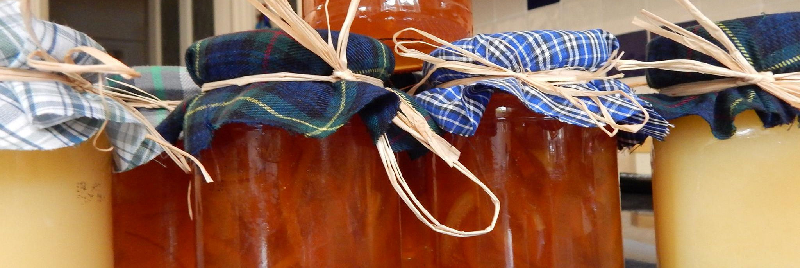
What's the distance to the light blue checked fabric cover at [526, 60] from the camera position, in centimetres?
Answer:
about 24.7 centimetres
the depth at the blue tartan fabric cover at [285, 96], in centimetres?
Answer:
about 22.6 centimetres
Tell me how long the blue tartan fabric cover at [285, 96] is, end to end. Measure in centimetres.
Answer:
about 8.8 centimetres
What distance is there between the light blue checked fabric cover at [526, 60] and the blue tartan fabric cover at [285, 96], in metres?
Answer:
about 0.092 metres
